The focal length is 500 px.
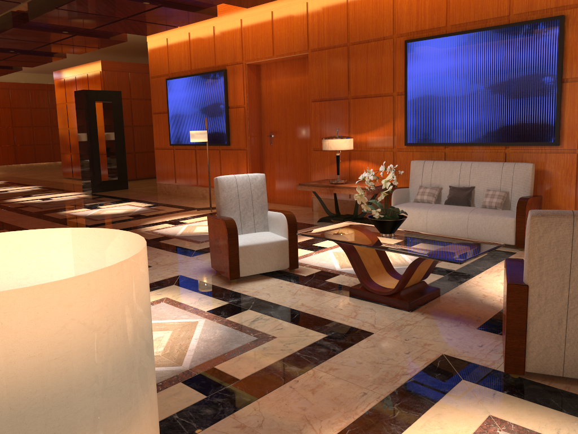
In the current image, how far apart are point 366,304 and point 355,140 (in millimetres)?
4141

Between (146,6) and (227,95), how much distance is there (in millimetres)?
2553

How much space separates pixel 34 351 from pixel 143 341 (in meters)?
0.15

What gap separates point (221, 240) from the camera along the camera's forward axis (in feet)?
15.5

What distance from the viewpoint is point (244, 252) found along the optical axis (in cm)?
468

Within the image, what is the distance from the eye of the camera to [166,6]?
753 cm

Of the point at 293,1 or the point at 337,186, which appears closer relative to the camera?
the point at 337,186

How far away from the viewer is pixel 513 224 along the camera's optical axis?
18.2ft

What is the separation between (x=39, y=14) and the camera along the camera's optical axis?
7.84 meters

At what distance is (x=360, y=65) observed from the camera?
753 cm

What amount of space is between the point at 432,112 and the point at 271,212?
117 inches

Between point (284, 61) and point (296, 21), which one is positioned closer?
point (296, 21)

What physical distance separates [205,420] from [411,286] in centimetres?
216

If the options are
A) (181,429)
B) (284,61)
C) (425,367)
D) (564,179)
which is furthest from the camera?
(284,61)

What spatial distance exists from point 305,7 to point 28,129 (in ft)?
59.4

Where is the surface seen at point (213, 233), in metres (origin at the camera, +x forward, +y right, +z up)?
(4.93, -0.75, -0.36)

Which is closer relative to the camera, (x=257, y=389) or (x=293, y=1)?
(x=257, y=389)

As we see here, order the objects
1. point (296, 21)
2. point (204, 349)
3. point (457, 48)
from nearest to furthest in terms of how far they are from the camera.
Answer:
point (204, 349)
point (457, 48)
point (296, 21)

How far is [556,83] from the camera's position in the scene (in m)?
5.70

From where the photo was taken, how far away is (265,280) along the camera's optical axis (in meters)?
4.74

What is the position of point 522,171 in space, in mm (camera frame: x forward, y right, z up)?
(5856, 2733, 298)

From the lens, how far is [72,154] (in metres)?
16.1

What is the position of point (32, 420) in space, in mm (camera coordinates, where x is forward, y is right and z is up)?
(490, -252, -219)
